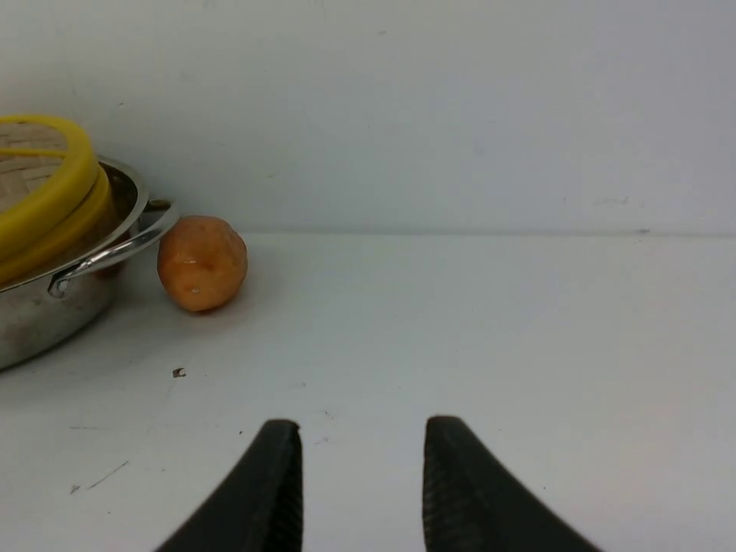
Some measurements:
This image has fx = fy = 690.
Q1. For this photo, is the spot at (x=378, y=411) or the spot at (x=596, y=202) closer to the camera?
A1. The spot at (x=378, y=411) is in front.

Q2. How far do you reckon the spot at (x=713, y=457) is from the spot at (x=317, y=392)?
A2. I get 21.1 centimeters.

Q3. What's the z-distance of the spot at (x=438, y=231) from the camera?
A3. It's roughly 61.3 centimeters from the lens.

